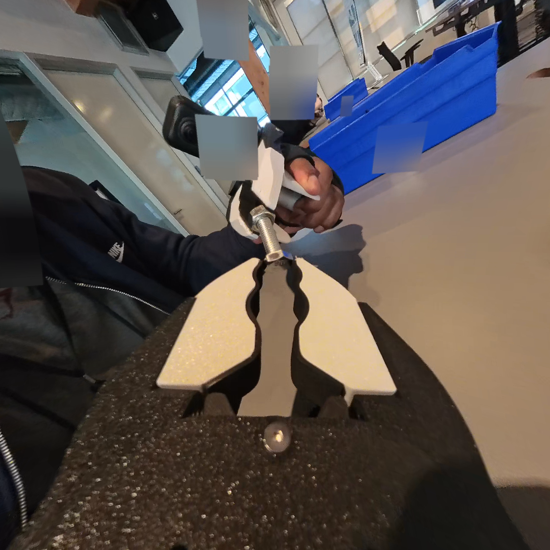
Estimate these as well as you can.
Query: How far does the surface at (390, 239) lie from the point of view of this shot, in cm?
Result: 26.4 cm.
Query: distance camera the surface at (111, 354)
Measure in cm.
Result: Around 30.7 cm.
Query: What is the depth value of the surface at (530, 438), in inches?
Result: Looks like 4.0 in.
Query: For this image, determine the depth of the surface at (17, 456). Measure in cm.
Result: Approximately 20.6 cm.
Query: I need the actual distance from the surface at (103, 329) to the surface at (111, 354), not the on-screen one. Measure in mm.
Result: Around 34 mm.
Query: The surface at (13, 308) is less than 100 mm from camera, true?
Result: no
